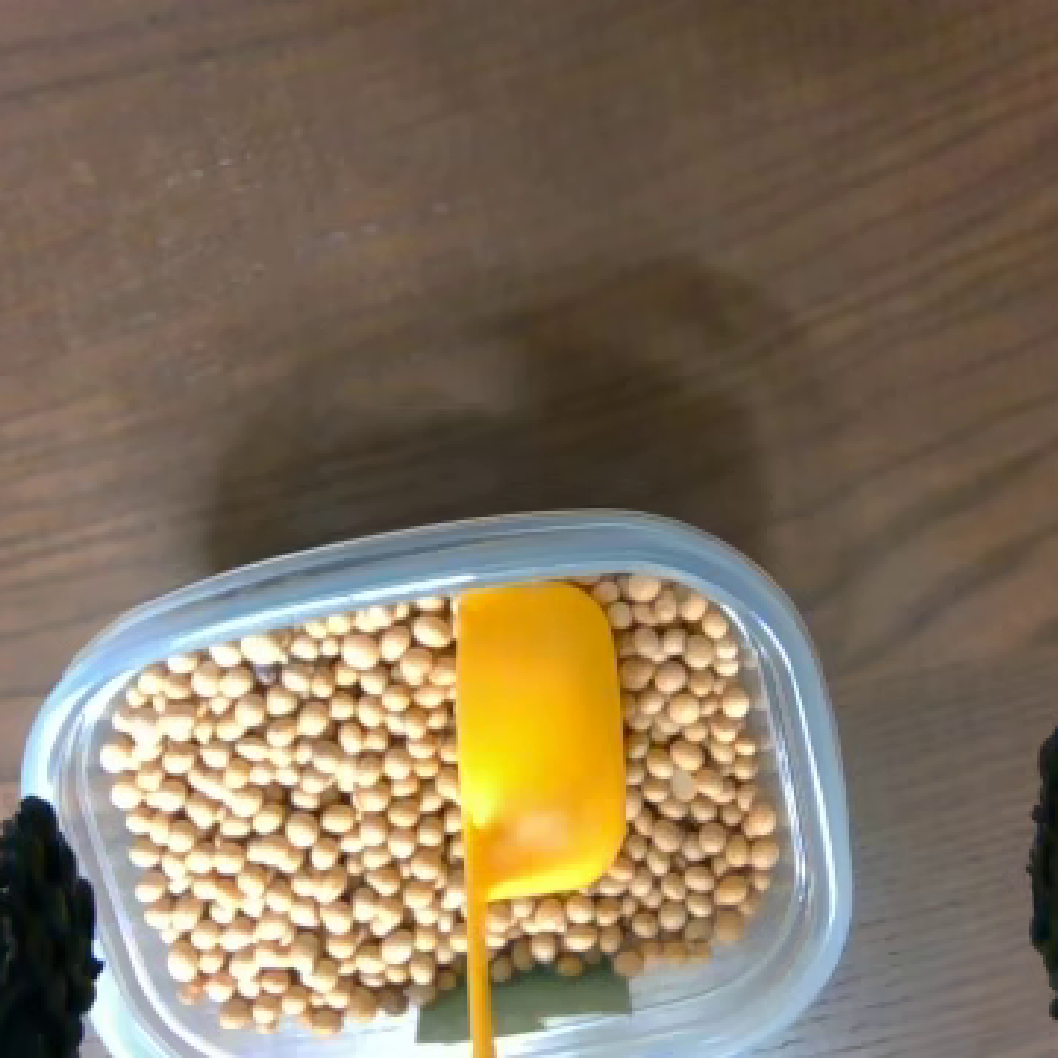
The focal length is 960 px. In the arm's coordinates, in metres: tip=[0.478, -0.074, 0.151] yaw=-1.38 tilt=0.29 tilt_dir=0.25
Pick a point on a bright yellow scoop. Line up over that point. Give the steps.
Bright yellow scoop: pixel (542, 695)
Going straight down, the gripper lands at: (534, 632)
Gap right in the picture ≈ 0.002 m
Gap up in the picture ≈ -0.012 m
Picture right, in the arm's axes = (cos(yaw), sin(yaw)) = (cos(-1.38), sin(-1.38)) = (0.190, -0.982)
Picture up, in the arm's axes = (-sin(yaw), cos(yaw)) = (0.982, 0.190)
Move = gap right × picture right + gap up × picture up = 0.002 × (0.190, -0.982) + (-0.012) × (0.982, 0.190) = (-0.011, -0.004) m
New position = tip + move = (0.478, -0.074) + (-0.011, -0.004) = (0.467, -0.078) m
Distance to move = √((-0.011)² + (-0.004)²) = 0.012 m
Lined up to begin with (within 0.02 m)? 0.012 < 0.02, so yes
